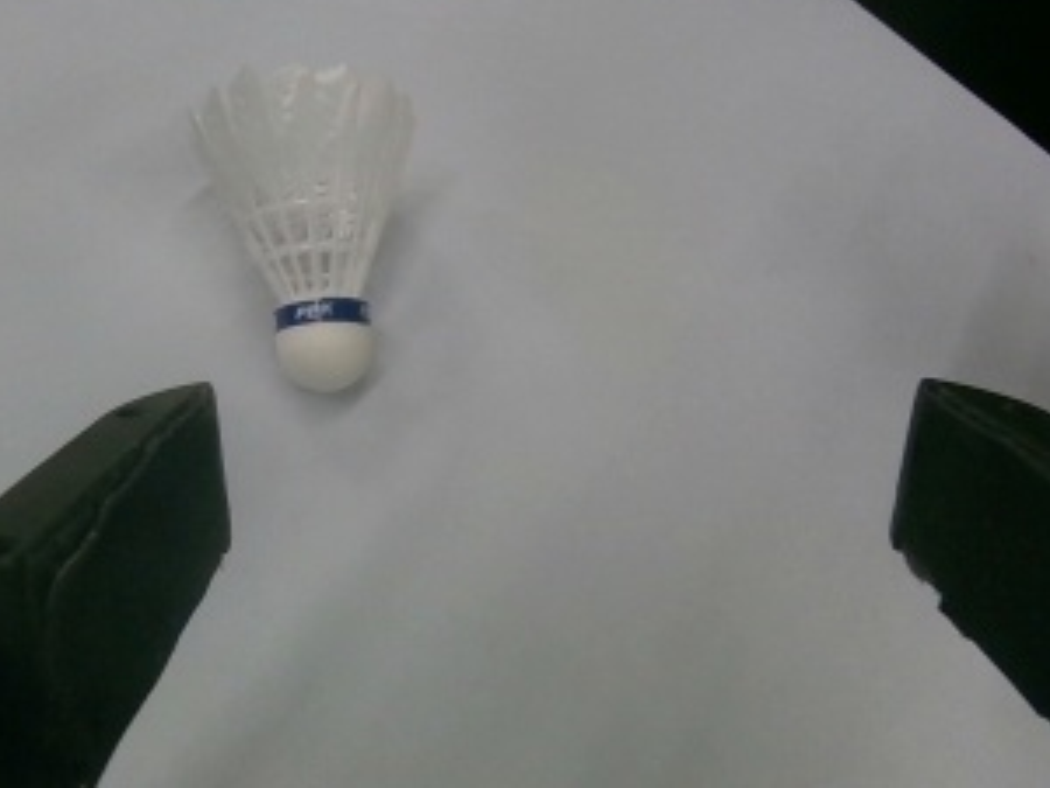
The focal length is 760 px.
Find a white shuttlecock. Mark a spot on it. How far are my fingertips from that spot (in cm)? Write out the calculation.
Where the fingertips would meet: pixel (548, 418), depth ≈ 11.4 cm
White shuttlecock: pixel (306, 131), depth ≈ 19.5 cm
Forward = object depth - fingertip depth = 19.5 - 11.4 = 8.1 cm
Right of the fingertips ≈ -5.5 cm
Down from the fingertips ≈ -6.8 cm
Straight-line distance = √(forward² + right² + down²) = √(8.1² + (-5.5)² + (-6.8)²) = 11.9 cm
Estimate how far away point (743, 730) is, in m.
0.210
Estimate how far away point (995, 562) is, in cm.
7.5
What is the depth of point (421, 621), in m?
0.197
